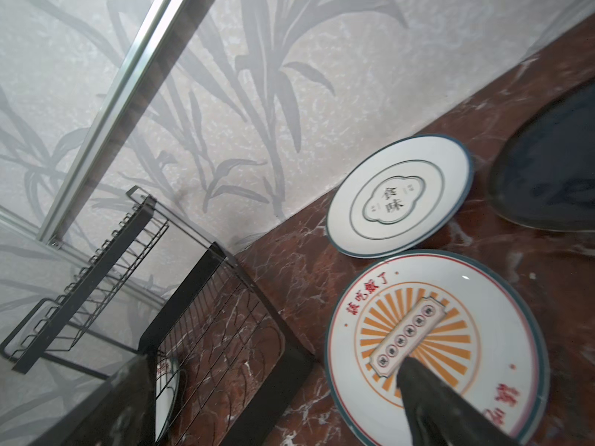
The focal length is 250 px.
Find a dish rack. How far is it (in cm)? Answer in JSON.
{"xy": [218, 329], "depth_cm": 51.4}
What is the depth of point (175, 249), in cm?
74.0
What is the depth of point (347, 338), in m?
0.29
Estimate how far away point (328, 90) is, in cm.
43.4
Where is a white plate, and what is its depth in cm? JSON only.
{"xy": [404, 191], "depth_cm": 35.5}
